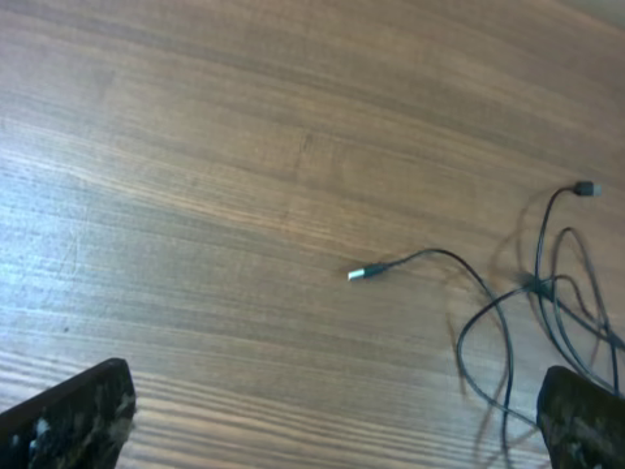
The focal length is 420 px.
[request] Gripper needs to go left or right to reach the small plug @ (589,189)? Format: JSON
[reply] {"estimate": "right"}
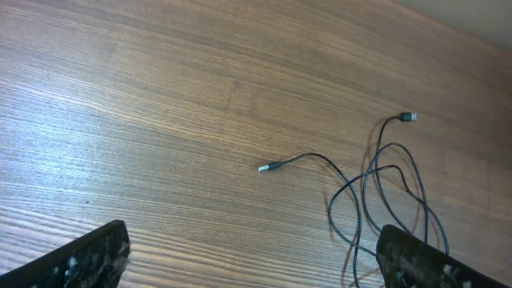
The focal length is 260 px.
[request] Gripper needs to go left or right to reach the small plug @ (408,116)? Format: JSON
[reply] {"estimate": "right"}
